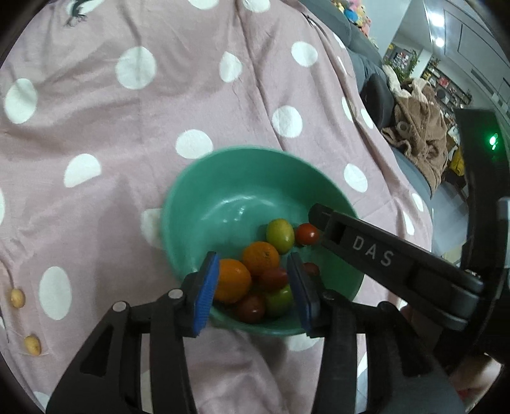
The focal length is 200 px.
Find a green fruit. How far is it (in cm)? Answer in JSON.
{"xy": [279, 231], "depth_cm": 21.9}
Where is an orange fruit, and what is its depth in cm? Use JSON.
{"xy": [234, 281], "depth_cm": 16.8}
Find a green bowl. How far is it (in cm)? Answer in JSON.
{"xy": [220, 206], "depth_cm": 24.3}
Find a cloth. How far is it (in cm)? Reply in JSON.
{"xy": [112, 102], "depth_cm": 19.7}
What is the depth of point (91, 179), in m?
0.196
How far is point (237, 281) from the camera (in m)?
0.169
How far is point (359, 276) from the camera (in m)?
0.158
